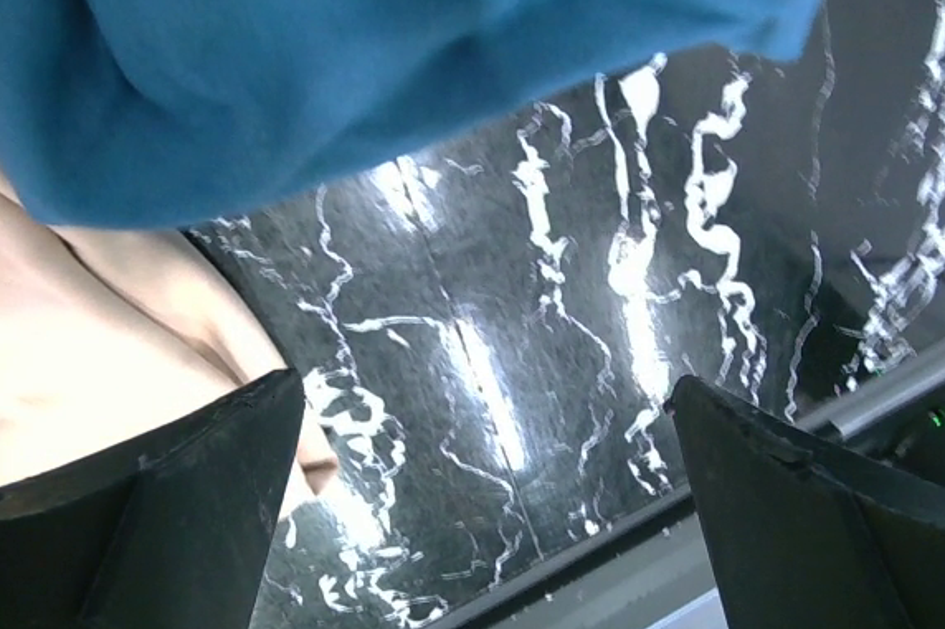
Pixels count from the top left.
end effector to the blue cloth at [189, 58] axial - 1.1 inches
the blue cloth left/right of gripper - Left
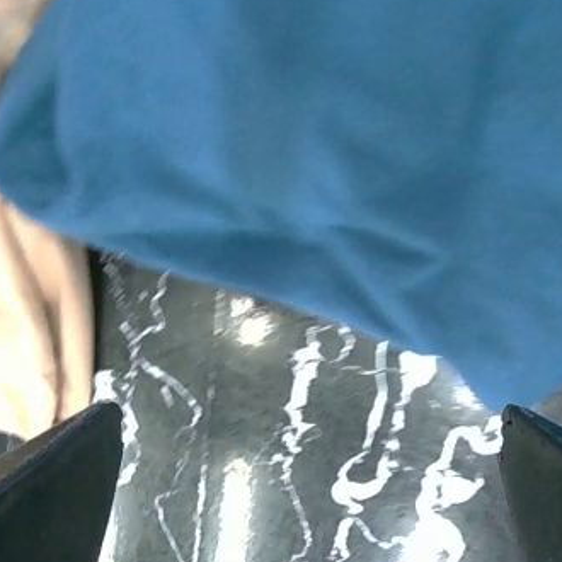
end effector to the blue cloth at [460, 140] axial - 3.3 inches
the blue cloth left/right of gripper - Right
